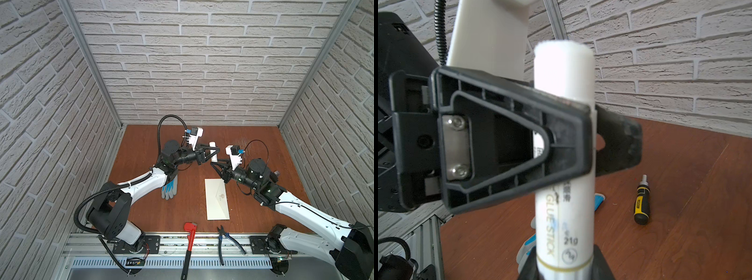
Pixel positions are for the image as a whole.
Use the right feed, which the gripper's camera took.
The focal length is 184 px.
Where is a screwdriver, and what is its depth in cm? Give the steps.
Location: (641, 204)
Opposite edges: (641, 179), (641, 225)
Size in the image = 225 - 179 = 46 px
Physical size ≈ 9.9 cm
Depth = focal length * physical size / size in the image = 184 * 9.9 / 46 = 39.6 cm
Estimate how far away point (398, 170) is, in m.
0.086
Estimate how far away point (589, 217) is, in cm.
6.9
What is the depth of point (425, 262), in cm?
49.1
